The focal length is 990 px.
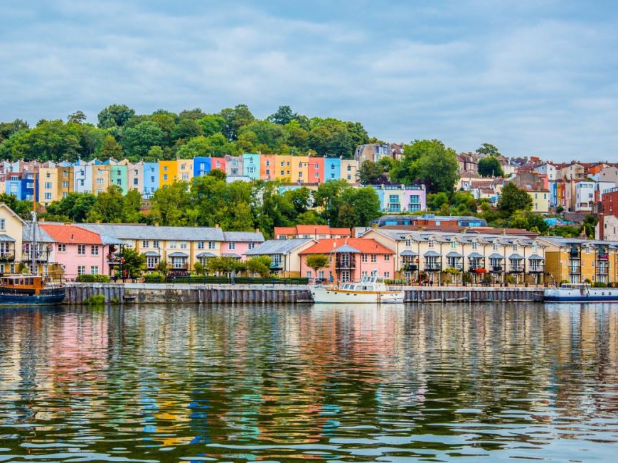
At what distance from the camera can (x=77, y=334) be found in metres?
45.5

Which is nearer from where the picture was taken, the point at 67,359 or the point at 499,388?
the point at 499,388

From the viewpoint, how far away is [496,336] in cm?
4747

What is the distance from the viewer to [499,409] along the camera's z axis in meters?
21.9

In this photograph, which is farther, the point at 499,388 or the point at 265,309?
the point at 265,309

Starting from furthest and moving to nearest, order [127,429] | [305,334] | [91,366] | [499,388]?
[305,334] > [91,366] > [499,388] > [127,429]

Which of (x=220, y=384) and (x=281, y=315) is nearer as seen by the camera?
(x=220, y=384)

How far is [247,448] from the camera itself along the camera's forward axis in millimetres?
16970

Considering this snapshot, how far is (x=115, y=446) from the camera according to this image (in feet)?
56.0

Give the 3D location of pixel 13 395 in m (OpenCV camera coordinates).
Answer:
(-6.99, 3.87, 23.51)

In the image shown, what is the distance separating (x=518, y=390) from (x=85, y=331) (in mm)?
27822

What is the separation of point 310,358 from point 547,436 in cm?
1644

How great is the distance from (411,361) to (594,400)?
34.1ft

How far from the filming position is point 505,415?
21.1m

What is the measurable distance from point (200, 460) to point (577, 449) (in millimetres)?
6505

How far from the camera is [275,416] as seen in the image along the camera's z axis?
20.5m

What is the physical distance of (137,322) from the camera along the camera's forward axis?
184 ft

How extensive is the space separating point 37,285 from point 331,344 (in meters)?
40.6

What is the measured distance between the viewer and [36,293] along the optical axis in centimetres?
7469

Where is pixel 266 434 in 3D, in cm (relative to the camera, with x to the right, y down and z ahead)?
(-78, 375, 1828)

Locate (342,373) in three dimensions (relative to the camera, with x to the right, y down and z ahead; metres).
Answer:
(0.99, 4.21, 29.44)

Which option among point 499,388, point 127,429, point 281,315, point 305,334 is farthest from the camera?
point 281,315

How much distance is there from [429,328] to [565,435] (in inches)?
1409
